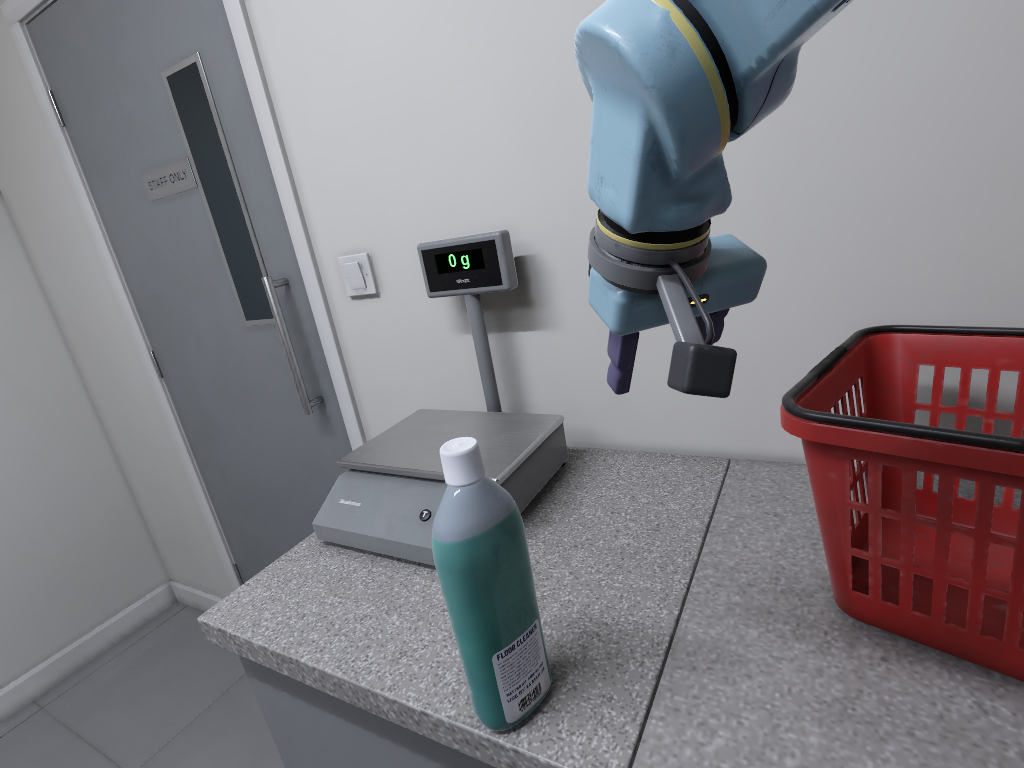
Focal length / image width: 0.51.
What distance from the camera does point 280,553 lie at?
1.747 m

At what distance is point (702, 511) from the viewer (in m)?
0.764

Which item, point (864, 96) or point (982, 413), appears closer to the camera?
point (982, 413)

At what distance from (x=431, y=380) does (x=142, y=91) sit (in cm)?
99.9

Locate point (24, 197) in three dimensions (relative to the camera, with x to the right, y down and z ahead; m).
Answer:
(-1.573, -0.602, 1.735)

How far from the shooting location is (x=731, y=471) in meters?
0.852

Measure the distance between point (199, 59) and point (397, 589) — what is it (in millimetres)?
1186

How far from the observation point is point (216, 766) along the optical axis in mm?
1503

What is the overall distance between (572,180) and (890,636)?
717 millimetres

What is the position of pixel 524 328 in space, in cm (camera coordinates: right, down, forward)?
(2.3, -10.3, 100.2)

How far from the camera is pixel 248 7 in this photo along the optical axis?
3.440ft

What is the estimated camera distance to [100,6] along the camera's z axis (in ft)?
4.109

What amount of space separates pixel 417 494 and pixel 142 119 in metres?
1.238

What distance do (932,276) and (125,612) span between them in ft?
8.892

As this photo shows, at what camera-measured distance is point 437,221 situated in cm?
101.2

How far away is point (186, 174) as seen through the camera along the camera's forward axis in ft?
4.297

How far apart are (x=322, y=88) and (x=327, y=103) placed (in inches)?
1.07

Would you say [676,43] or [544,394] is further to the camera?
[544,394]

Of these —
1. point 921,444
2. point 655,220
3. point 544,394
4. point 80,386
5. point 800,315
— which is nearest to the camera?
point 655,220

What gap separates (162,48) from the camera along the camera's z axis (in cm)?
120.3

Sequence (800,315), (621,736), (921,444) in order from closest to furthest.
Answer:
1. (921,444)
2. (621,736)
3. (800,315)

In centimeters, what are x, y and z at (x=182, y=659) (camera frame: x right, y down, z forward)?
(-118.8, 99.4, 193.8)

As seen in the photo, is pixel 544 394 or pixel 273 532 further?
pixel 273 532
